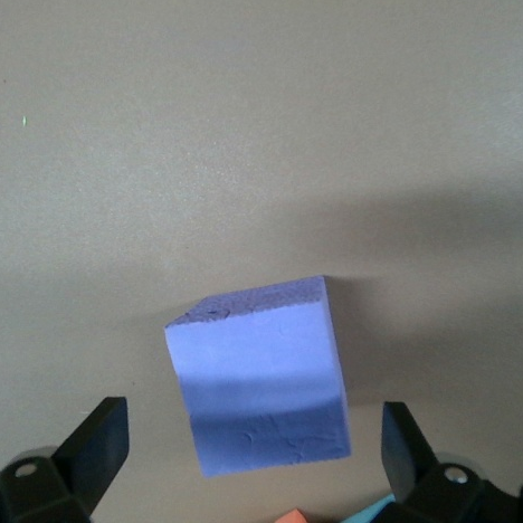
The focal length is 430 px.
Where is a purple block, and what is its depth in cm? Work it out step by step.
Location: (253, 352)
Edges: (182, 393), (339, 365)
Span in pixels = √((339 − 182)² + (393 − 365)²) = 159 px
Real span ≈ 6.1 cm
Depth = focal length × real span / span in pixels = 430 × 6.1 / 159 = 16.5 cm
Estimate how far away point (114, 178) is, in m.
0.217
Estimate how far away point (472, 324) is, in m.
0.210
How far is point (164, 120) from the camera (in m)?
0.211
